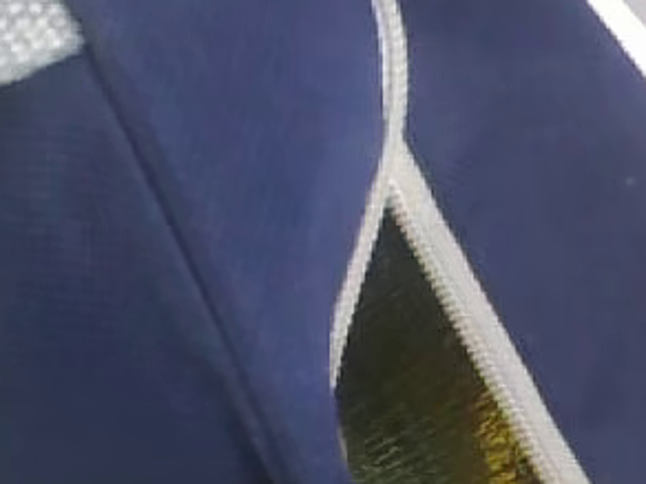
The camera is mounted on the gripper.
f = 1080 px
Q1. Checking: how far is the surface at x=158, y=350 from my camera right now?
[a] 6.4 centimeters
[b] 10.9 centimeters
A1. b

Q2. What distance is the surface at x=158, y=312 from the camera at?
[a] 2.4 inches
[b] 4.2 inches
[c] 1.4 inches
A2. b

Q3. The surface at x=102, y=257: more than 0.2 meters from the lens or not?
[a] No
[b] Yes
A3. a

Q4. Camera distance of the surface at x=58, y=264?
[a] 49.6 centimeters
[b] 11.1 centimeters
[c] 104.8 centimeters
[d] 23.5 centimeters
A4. b

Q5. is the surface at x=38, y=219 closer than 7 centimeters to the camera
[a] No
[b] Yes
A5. a

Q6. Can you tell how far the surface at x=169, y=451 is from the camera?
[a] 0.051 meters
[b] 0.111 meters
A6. b

